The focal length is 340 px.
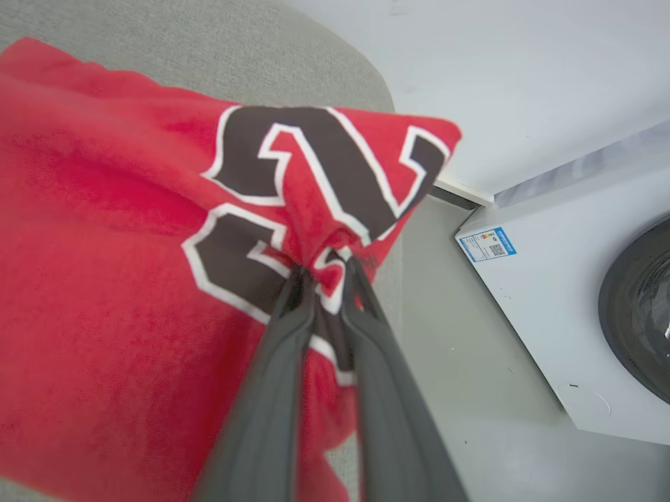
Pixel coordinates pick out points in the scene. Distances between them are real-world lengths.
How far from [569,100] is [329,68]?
44.6 cm

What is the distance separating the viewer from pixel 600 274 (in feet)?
1.990

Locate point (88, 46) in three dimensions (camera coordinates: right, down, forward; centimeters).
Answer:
(-13.8, -11.5, 18.0)

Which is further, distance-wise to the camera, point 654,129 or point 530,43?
point 654,129

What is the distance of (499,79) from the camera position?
1.666ft

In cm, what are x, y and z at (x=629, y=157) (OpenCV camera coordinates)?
(49.3, -15.8, 57.0)

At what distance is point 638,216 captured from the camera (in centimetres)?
53.3

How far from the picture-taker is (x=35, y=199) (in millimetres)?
127

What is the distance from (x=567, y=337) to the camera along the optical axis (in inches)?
27.45

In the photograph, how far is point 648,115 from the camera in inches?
21.11

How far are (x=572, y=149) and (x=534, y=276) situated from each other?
24.6 cm

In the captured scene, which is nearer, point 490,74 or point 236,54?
point 236,54

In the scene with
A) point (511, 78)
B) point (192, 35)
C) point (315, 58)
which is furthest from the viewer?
point (511, 78)

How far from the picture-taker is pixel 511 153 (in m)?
0.648

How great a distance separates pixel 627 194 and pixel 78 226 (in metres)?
0.696

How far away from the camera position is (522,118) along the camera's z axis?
1.868 ft

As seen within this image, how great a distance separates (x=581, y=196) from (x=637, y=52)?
0.219 meters

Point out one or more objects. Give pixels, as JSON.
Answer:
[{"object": "pale floor", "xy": [479, 390]}, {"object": "garment", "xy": [53, 279]}, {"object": "white washing machine", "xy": [576, 314]}, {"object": "small label", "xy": [486, 245]}]
